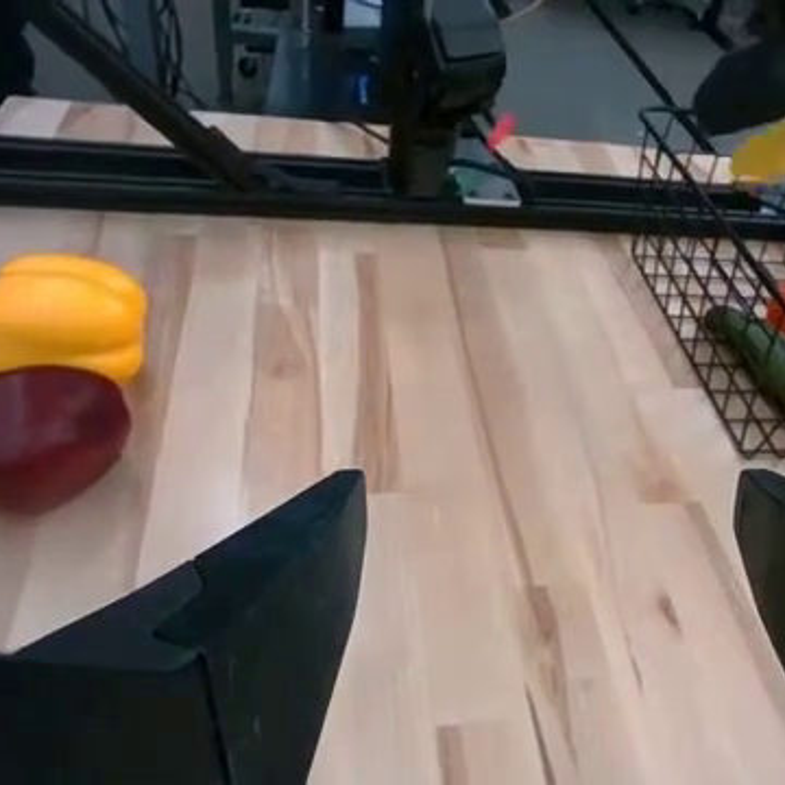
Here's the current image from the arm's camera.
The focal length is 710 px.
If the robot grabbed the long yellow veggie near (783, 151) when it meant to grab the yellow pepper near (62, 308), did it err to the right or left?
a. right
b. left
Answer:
a
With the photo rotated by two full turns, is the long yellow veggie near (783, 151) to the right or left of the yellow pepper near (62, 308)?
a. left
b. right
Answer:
b
